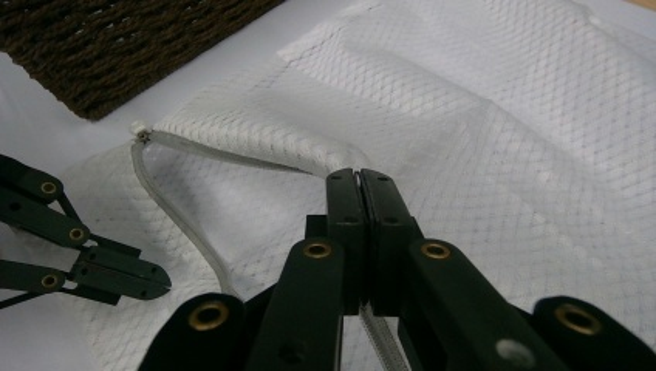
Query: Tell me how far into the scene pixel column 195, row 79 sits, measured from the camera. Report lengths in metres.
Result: About 0.252 m.
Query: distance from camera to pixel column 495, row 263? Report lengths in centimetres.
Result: It's 17.0 cm away.
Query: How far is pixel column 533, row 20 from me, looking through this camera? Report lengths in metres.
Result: I'd say 0.242 m.
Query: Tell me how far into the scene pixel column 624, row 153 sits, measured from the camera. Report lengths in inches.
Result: I'd say 7.4 in.
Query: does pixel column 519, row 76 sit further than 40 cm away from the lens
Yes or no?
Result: no
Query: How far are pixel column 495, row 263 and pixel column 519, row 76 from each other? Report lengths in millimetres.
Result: It comes to 133 mm.
